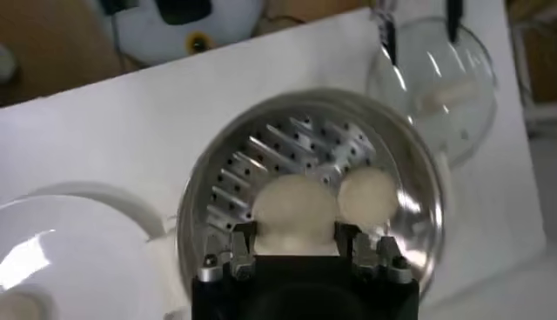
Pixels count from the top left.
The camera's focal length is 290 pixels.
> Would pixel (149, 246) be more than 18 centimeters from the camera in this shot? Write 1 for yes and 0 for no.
1
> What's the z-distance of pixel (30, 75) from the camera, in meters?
Looks like 1.02 meters.
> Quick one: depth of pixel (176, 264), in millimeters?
283 millimeters from the camera.
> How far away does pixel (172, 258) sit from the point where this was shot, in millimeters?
The camera is 284 millimeters from pixel (172, 258).
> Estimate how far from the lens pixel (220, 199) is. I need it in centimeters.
Close to 34 centimeters.
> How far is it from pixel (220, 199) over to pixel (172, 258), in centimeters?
I get 9 centimeters.
